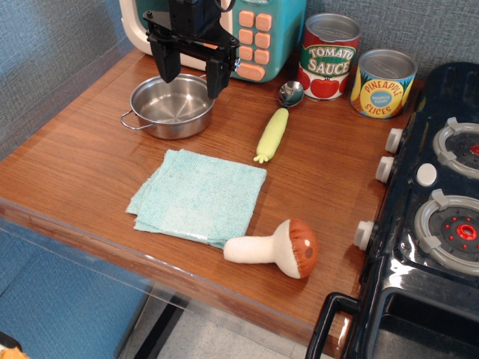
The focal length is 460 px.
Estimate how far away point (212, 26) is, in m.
0.428
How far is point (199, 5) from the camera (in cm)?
39.8
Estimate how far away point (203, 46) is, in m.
0.439
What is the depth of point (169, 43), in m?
0.447
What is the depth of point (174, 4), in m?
0.400
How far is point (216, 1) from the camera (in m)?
0.422
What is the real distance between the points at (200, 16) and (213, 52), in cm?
3.7
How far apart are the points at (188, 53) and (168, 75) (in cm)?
4.3
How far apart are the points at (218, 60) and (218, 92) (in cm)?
3.9
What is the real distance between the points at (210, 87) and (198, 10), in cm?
7.7
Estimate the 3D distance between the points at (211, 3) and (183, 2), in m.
0.032
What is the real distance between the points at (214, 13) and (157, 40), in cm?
6.2
